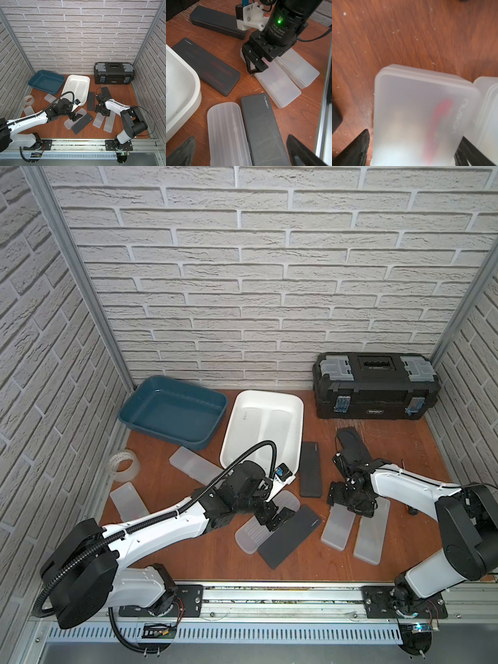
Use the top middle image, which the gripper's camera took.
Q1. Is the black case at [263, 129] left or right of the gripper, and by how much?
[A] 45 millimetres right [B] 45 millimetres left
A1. A

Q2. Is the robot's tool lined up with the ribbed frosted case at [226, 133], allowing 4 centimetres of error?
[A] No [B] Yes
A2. A

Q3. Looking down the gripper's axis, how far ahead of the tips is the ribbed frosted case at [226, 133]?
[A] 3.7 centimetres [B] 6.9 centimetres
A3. B

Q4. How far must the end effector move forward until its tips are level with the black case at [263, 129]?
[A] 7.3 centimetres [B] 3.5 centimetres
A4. A

